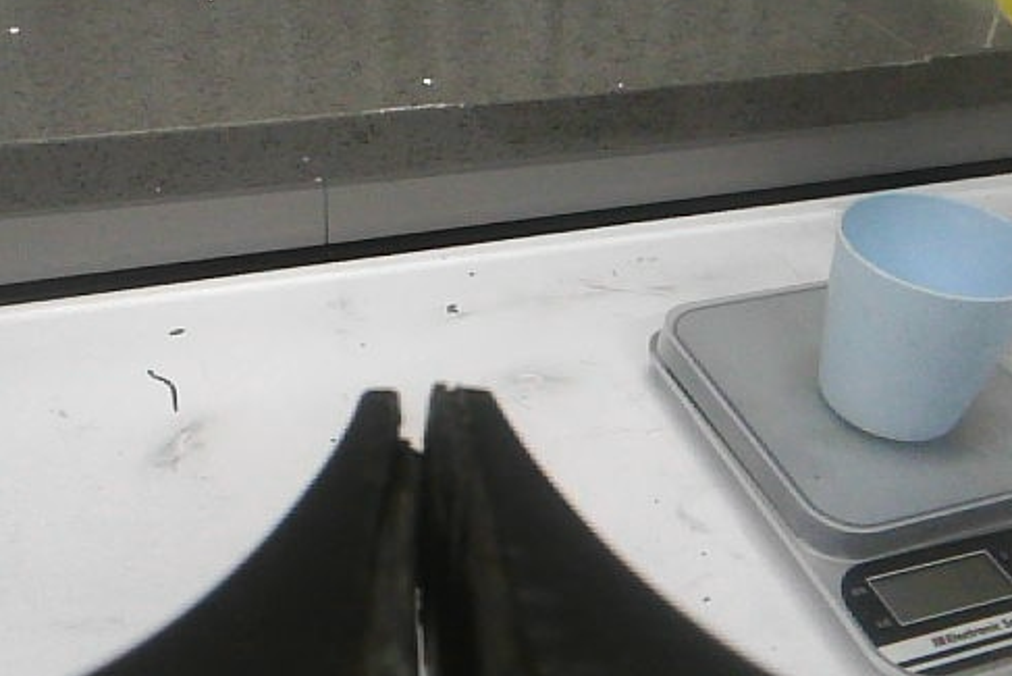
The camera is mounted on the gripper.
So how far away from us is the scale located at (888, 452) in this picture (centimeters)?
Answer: Somewhere near 41.7 centimeters.
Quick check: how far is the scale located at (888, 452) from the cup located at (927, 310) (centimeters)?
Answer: Around 7.5 centimeters, point to point.
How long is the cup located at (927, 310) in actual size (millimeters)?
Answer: I make the cup located at (927, 310) about 101 millimeters.
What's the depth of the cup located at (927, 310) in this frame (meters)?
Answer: The camera is 0.373 meters from the cup located at (927, 310).
